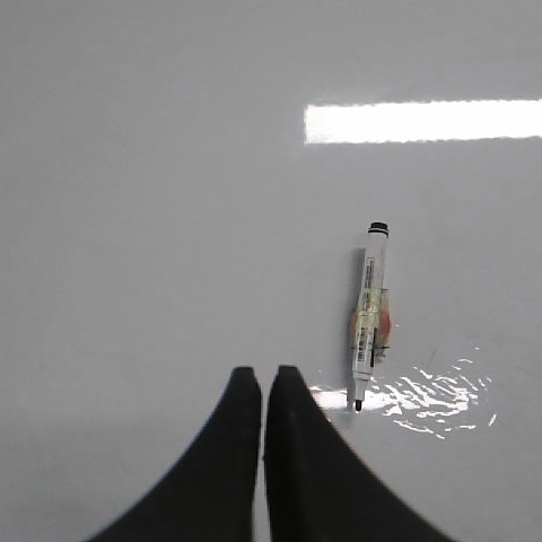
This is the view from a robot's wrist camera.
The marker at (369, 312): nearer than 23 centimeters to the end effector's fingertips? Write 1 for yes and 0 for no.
0
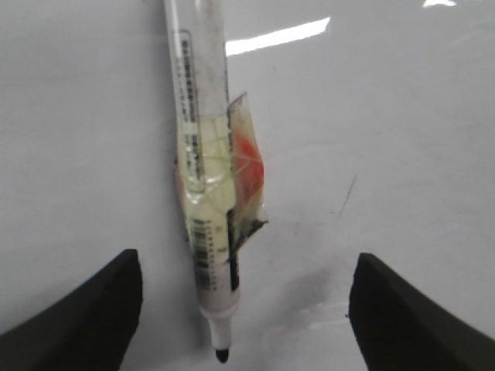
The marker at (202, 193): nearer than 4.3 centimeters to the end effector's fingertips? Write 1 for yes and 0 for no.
1
